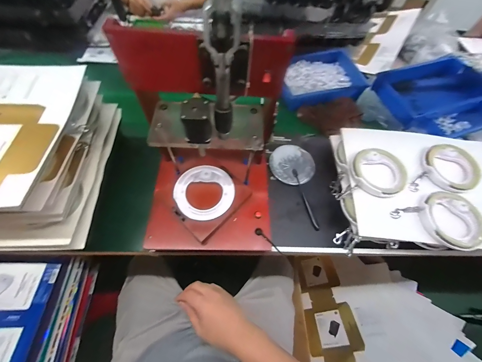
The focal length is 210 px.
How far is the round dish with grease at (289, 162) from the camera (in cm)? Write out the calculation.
Endpoints: (268, 164), (315, 164)
Actual span ≈ 13.9 cm
Span in pixels = 315 - 268 = 47 px
Depth = focal length · actual span / span in pixels = 210 · 13.9 / 47 = 62.1 cm
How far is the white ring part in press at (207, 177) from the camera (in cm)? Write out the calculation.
Endpoints: (172, 193), (235, 193)
Actual span ≈ 14.4 cm
Span in pixels = 235 - 172 = 63 px
Depth = focal length · actual span / span in pixels = 210 · 14.4 / 63 = 48.0 cm
